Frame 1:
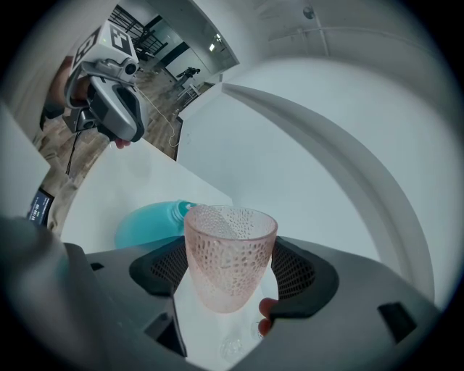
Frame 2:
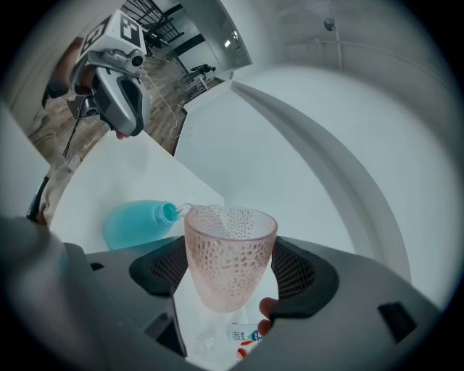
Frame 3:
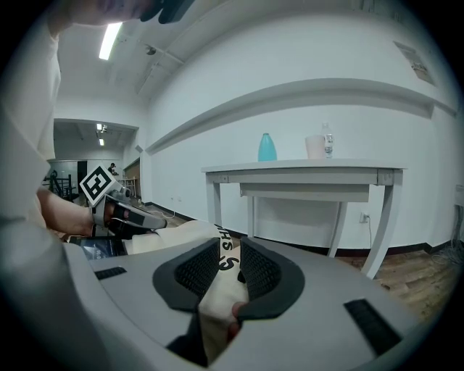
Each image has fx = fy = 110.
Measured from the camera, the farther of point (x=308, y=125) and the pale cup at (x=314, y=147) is point (x=308, y=125).
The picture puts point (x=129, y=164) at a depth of 3740 millimeters.
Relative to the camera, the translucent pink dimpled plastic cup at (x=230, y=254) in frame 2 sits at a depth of 60 millimeters.
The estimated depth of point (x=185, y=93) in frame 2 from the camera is 3123 millimeters.
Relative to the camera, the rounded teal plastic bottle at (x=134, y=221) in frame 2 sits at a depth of 108 millimeters.
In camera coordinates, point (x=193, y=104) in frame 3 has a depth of 1271 millimeters.
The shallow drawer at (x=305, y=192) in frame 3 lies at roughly 363 millimeters from the camera.
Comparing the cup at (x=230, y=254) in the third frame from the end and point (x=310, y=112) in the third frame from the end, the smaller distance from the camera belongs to the cup at (x=230, y=254) in the third frame from the end.
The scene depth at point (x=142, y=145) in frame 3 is 2413 millimeters.
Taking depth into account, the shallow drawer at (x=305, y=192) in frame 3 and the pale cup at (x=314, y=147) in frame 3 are 170 millimeters apart.
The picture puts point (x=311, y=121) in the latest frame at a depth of 735 millimeters.
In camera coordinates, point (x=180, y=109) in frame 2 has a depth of 2408 millimeters.
